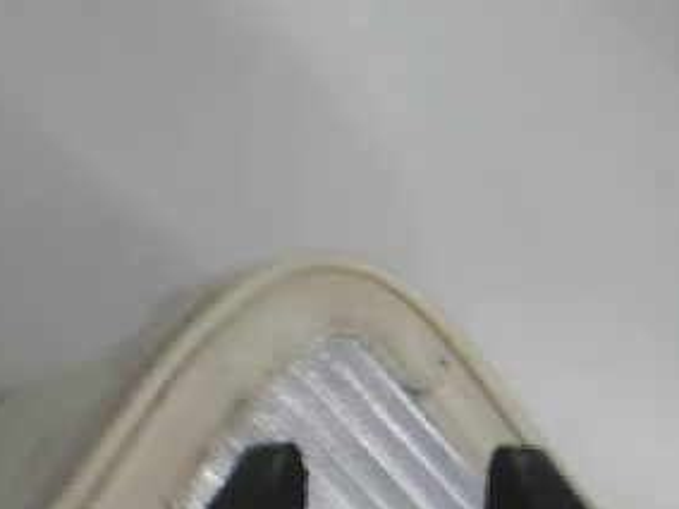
Point (3, 448) or point (598, 491): which one is farther away from the camera? Answer: Point (598, 491)
If I'm looking through this camera, how far away is point (149, 5)? Roughly is fine. Answer: 268 millimetres
Calculate the distance from point (3, 137) to point (288, 462). Roughly is fine. Answer: 163 millimetres
Which has the lower depth value, point (3, 137) or point (288, 462)? Answer: Point (288, 462)
Could you estimate how far point (106, 41) is from the camera? Roughly is fine. Answer: 264 millimetres
From the camera, how far is point (271, 247)? Roughly is fine. Answer: 273 millimetres
Find the distance between point (149, 5) and point (598, 491). Roughly is fine. Answer: 162 millimetres
what's the real distance point (3, 448) to point (106, 41)
Roughly is fine. Answer: 91 millimetres
